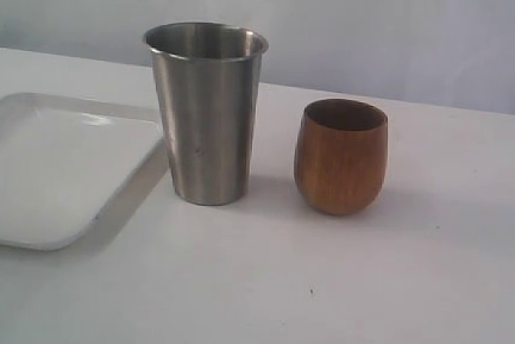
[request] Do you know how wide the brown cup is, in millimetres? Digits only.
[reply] 74
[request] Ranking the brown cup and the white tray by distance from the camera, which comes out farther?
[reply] white tray
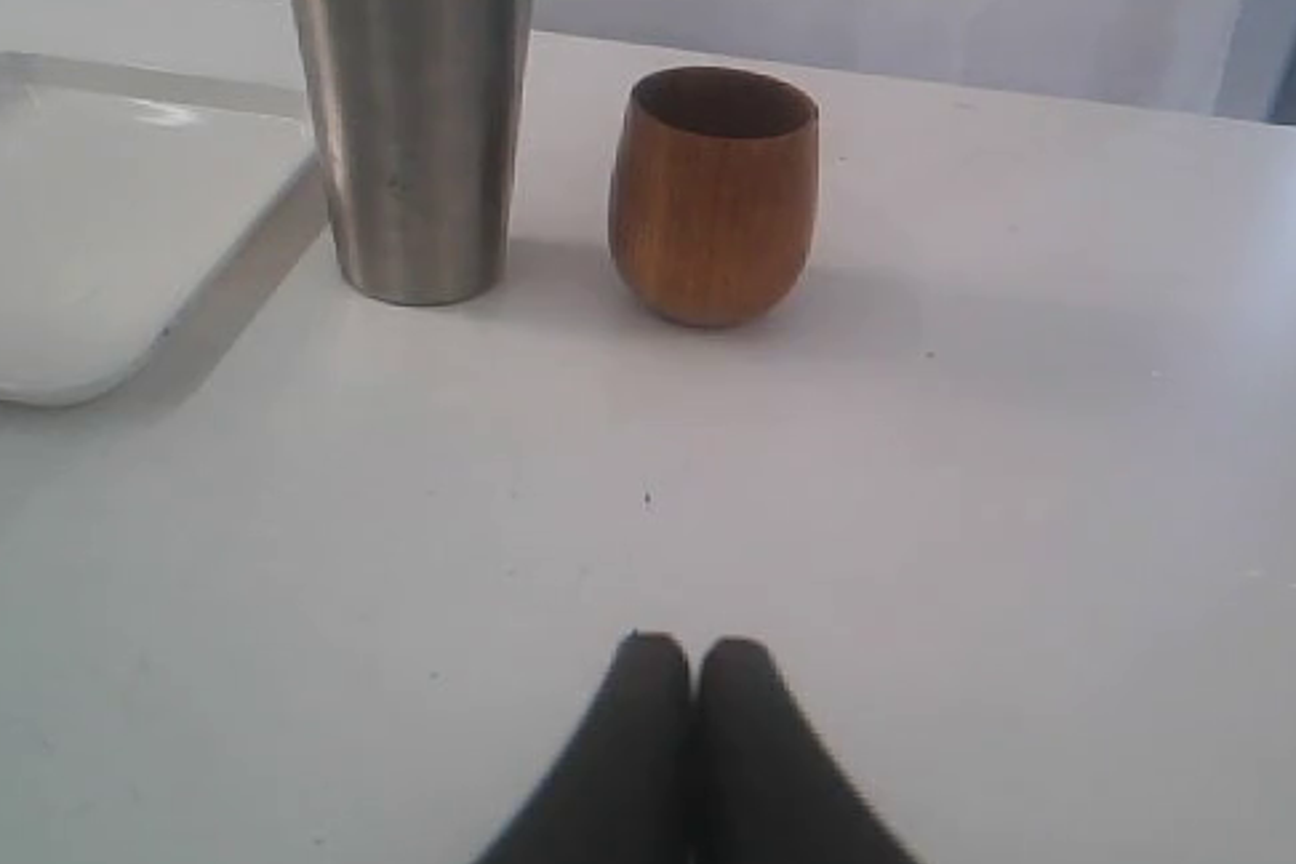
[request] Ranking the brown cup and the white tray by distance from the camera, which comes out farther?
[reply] white tray
